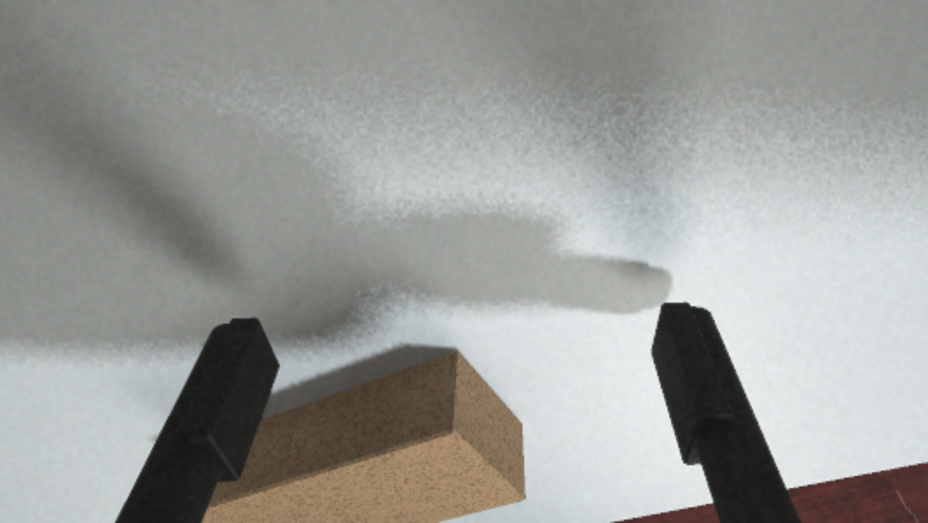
Hey, is the box at <371, 464> within 7 cm of your fingertips right now?
yes
Measured only along the gripper's pointing direction, how far away from the fingertips is the point at <65, 28>?
About 1.3 cm, forward only.
What's the sideways correction so the jaws line up with the point at <79, 294>?
About 9.5 cm left, I think.
Distance from the end of the fingers to the point at <39, 306>, please.
It measures 10.8 cm.
